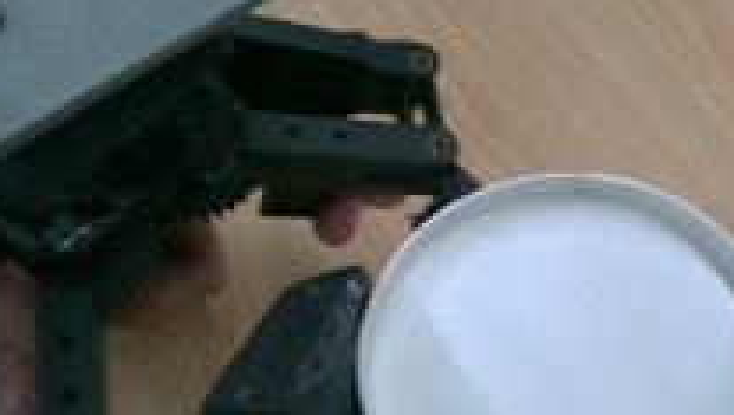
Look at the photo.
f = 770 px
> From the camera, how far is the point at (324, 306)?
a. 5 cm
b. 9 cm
b
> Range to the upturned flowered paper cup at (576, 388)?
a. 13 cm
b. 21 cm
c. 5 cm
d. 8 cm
d
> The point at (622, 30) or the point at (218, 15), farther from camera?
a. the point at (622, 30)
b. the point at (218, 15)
a
